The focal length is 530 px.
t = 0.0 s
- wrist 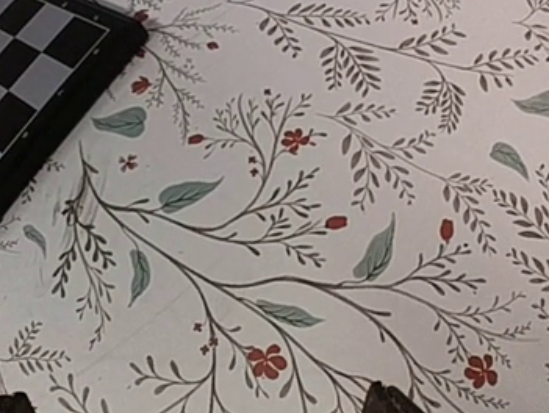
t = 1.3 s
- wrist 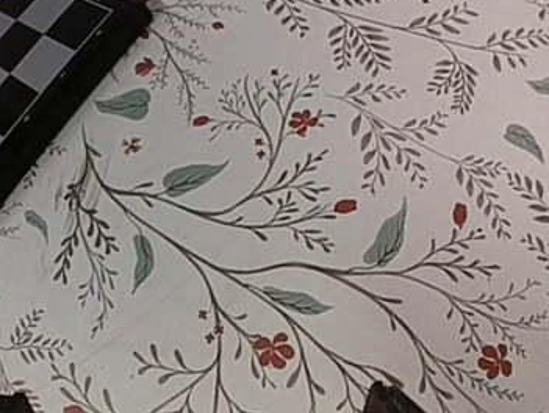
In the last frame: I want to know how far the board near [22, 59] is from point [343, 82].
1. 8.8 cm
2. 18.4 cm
2
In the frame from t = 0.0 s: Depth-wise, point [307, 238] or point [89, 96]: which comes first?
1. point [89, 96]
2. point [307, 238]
2
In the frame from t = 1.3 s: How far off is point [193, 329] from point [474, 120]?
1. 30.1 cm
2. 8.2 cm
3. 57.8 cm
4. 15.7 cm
4
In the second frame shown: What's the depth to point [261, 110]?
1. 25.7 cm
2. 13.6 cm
1
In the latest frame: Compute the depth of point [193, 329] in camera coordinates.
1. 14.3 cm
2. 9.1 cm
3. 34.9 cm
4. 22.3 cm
4
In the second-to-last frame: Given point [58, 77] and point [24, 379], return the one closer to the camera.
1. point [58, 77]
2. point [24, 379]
2
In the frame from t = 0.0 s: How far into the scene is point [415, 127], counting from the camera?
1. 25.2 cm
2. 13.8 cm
1
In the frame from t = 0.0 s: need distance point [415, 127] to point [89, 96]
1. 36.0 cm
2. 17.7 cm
2
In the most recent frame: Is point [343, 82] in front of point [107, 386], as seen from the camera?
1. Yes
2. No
2
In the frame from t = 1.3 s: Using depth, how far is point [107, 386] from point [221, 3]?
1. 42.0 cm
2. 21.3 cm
2
